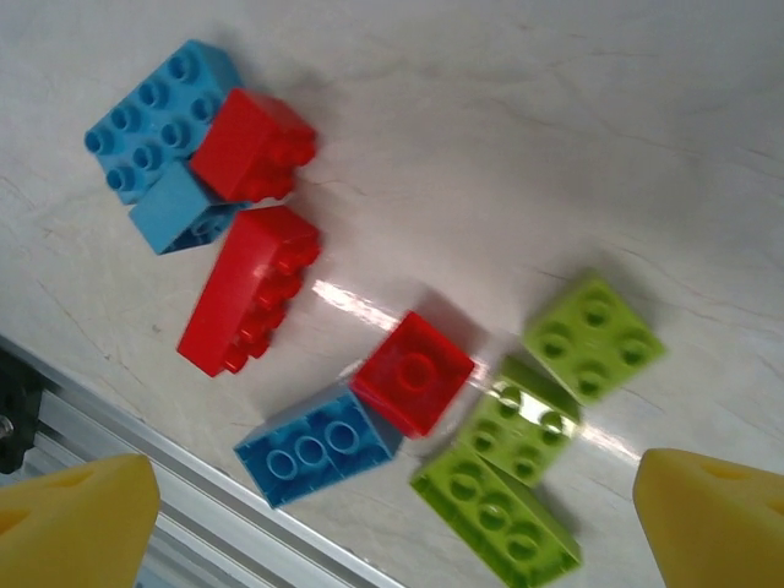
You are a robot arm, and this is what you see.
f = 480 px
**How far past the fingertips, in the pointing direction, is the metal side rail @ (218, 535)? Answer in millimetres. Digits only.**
99

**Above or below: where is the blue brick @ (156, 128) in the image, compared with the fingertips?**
above

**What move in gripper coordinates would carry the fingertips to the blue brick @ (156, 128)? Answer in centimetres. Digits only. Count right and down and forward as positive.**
(-8.7, -5.0, 11.8)

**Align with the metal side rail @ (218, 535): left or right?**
left

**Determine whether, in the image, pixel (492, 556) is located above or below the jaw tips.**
below

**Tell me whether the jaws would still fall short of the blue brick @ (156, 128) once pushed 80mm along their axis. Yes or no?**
yes

